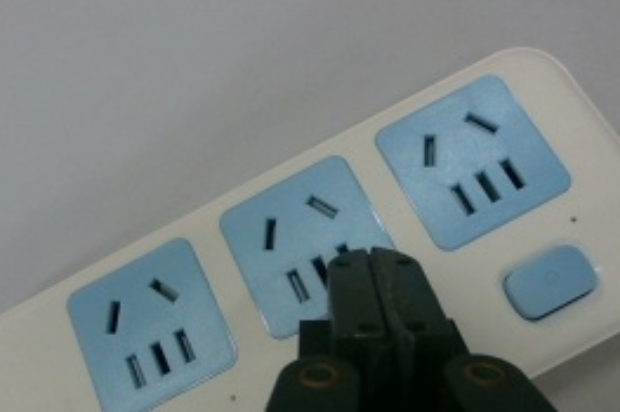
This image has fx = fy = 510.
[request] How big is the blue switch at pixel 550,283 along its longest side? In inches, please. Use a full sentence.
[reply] In real life, the blue switch at pixel 550,283 is about 0.8 in long.
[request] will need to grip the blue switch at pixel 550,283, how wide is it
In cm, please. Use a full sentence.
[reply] Edge to edge, the blue switch at pixel 550,283 spans 1.2 cm.
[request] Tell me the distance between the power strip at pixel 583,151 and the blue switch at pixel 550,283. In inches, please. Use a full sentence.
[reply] Between the power strip at pixel 583,151 and the blue switch at pixel 550,283, the distance is 1.3 in.
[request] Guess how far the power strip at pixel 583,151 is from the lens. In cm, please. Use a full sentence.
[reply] The range from the camera to the power strip at pixel 583,151 is 12.0 cm.
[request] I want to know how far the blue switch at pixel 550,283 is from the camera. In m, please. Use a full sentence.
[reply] The blue switch at pixel 550,283 has a depth from the camera of 0.111 m.
